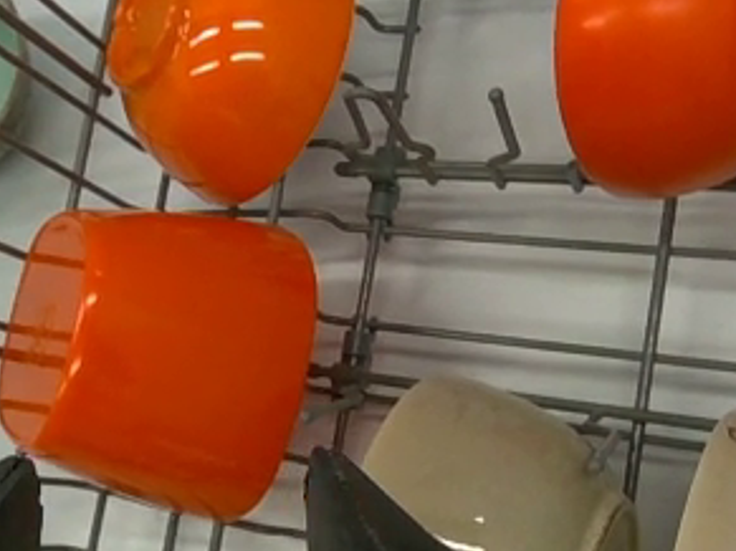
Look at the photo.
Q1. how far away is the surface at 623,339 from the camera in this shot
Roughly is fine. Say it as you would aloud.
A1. thirty-nine centimetres

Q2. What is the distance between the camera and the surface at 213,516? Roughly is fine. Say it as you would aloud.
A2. thirty-four centimetres

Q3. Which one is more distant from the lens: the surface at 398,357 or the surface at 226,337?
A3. the surface at 398,357

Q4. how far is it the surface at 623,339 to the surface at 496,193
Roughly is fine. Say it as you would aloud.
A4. eight centimetres

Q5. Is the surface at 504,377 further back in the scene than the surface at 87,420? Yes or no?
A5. yes

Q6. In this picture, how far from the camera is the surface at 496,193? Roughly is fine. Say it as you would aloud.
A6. forty-two centimetres

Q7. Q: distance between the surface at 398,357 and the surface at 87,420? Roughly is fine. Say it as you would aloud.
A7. fifteen centimetres

